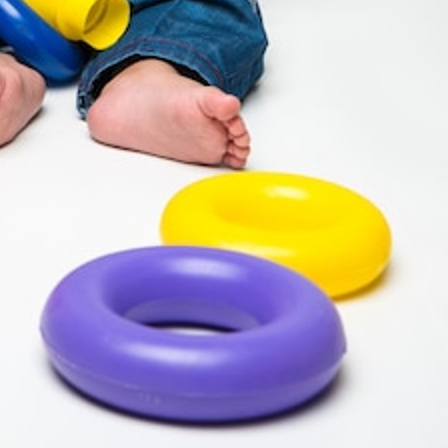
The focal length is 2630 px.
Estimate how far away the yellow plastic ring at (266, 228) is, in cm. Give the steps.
Endpoints: (177, 192), (390, 262)
Actual span ≈ 9.7 cm
Apparent span = √((390 - 177)² + (262 - 192)²) = 224 px
Distance from the camera = focal length · actual span / apparent span = 2630 · 9.7 / 224 = 113.9 cm
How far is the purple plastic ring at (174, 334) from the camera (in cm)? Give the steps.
Endpoints: (39, 328), (345, 342)
Actual span ≈ 11.9 cm
Apparent span = √((345 - 39)² + (342 - 328)²) = 306 px
Distance from the camera = focal length · actual span / apparent span = 2630 · 11.9 / 306 = 102.3 cm
